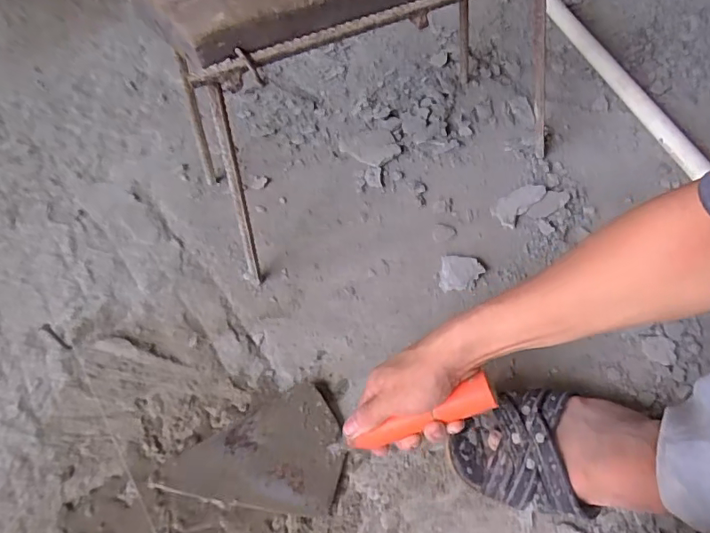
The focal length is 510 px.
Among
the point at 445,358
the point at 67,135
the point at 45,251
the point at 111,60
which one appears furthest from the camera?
the point at 111,60

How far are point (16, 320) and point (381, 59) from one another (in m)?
0.618

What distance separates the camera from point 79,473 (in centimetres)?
53.8

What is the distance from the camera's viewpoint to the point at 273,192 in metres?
0.688

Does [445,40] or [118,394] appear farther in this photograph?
[445,40]

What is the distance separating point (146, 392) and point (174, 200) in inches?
10.27

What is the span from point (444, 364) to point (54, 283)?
0.489 m

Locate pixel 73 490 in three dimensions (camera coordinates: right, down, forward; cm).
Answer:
(-25.3, 20.2, 53.0)

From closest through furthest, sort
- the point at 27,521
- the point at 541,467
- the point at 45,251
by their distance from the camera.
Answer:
the point at 541,467
the point at 27,521
the point at 45,251

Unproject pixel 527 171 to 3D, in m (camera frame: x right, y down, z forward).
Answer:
(0.241, -0.132, 0.678)

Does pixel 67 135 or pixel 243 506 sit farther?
pixel 67 135

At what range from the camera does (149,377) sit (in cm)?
57.7

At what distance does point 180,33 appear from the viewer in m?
0.402

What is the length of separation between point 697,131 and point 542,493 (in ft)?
1.950

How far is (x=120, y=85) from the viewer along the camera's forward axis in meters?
0.858

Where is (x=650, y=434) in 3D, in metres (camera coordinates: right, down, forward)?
(0.261, 0.147, 0.438)

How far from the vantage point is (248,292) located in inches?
24.32

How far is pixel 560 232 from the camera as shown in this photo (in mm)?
626

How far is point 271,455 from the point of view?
1.710ft

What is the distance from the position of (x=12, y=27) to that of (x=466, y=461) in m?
1.037

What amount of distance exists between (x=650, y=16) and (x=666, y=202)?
76.7 centimetres

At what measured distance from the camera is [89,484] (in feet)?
1.742

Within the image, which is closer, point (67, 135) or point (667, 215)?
point (667, 215)
